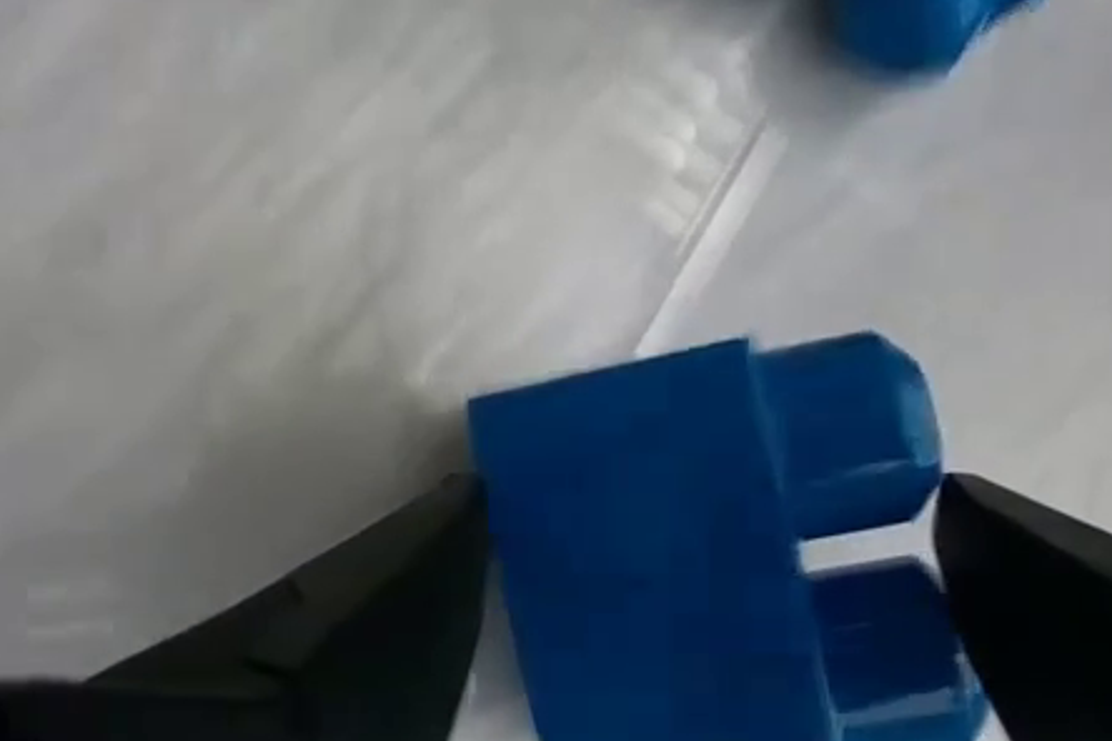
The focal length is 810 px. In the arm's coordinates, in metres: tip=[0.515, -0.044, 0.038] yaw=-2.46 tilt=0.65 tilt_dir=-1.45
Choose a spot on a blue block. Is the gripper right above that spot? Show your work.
Blue block: at (689, 569)
Where the gripper would land: (704, 521)
Offset right in the picture ≈ -0.005 m
Offset up in the picture ≈ -0.006 m
Picture right, in the arm's axes = (cos(yaw), sin(yaw)) = (cos(-2.46), sin(-2.46)) = (-0.777, -0.630)
Picture up, in the arm's axes = (-sin(yaw), cos(yaw)) = (0.630, -0.777)
Move = offset right · picture right + offset up · picture up = -0.005 · (-0.777, -0.630) + (-0.006) · (0.630, -0.777) = (0.000, 0.008) m
New position = tip + move = (0.515, -0.044) + (0.000, 0.008) = (0.515, -0.036) m
Length of the move = √(0.000² + 0.008²) = 0.008 m
Lined up (within 0.02 m)? 0.008 < 0.02, so yes
